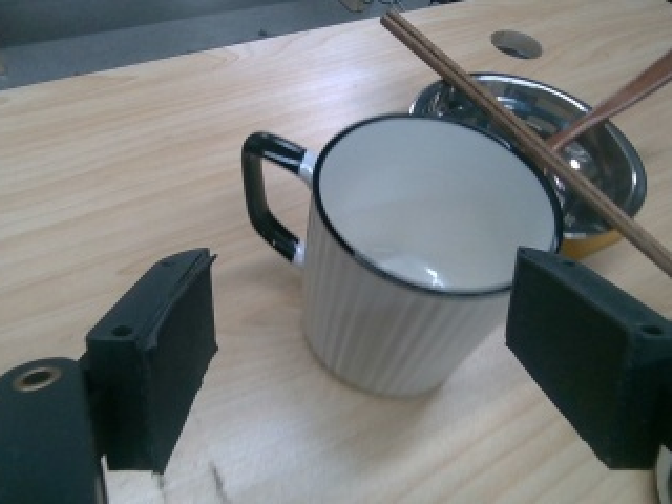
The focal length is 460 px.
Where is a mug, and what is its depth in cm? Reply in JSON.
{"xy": [433, 200], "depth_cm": 21.6}
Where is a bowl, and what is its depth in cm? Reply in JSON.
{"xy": [601, 154], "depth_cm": 26.9}
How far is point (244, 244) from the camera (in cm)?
25.7
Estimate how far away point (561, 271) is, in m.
0.086
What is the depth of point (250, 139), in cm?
18.6
